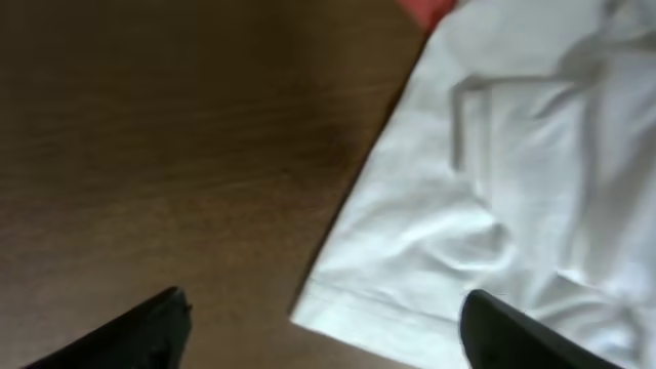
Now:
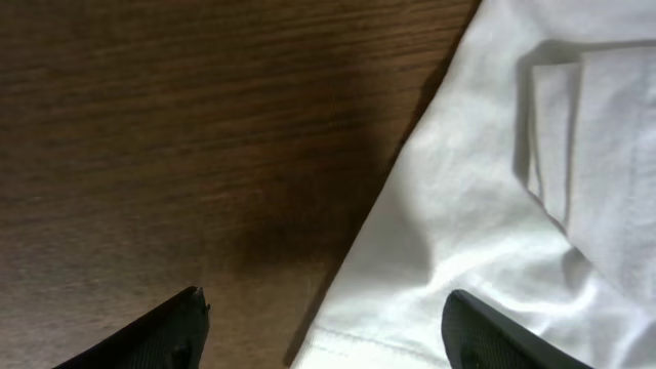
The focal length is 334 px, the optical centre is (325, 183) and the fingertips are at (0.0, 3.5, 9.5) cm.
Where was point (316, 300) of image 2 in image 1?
[312, 257]
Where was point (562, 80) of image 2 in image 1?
[478, 102]
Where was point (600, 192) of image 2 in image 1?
[506, 179]
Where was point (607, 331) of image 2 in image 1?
[520, 281]
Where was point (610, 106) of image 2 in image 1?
[509, 119]
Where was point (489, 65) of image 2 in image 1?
[431, 91]
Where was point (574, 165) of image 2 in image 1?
[490, 161]
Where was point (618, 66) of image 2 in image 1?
[512, 93]
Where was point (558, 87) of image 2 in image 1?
[476, 107]
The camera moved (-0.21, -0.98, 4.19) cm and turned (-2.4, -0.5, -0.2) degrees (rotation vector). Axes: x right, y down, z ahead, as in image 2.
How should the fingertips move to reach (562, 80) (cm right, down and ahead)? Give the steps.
Match in image 1: (478, 102)
Lens distortion: small
Corrected for the turn = (478, 102) rotated by (2.4, 0.5, 0.2) degrees = (484, 87)
Parallax in x = 484 − 562 = -78 px
Pixels from centre = 484 − 325 = 159 px
Depth = (focal length × move right − pixels from centre × move ahead) / parallax = (334 × (-0.21) − 159 × 4.19) / (-78) = (-70.14 − 666.21) / (-78) = -736.35 / (-78) = 9.4 cm
Right of the camera = (x − centre x) × depth / focal length = (562 − 325) × 9.4 / 334 = 6.7 cm
Down from the camera = (y − centre y) × depth / focal length = (80 − 183) × 9.4 / 334 = -2.9 cm
Offset = (right, down, depth) − fingertips = (6.7, -2.9, 9.4) − (0.0, 3.5, 9.5) = (6.7, -6.4, -0.1) cm
Between the fingers? no
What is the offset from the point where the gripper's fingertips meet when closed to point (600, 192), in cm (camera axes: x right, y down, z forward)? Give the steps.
Match in image 1: (506, 179)
Lens distortion: small
Corrected for the turn = (506, 179) rotated by (2.4, 0.5, 0.2) degrees = (510, 166)
Parallax in x = 510 − 600 = -90 px
Pixels from centre = 510 − 325 = 185 px
Depth = (focal length × move right − pixels from centre × move ahead) / parallax = (334 × (-0.21) − 185 × 4.19) / (-90) = (-70.14 − 775.15) / (-90) = -845.29 / (-90) = 9.4 cm
Right of the camera = (x − centre x) × depth / focal length = (600 − 325) × 9.4 / 334 = 7.7 cm
Down from the camera = (y − centre y) × depth / focal length = (192 − 183) × 9.4 / 334 = 0.3 cm
Offset = (right, down, depth) − fingertips = (7.7, 0.3, 9.4) − (0.0, 3.5, 9.5) = (7.7, -3.2, -0.1) cm
Between the fingers? no
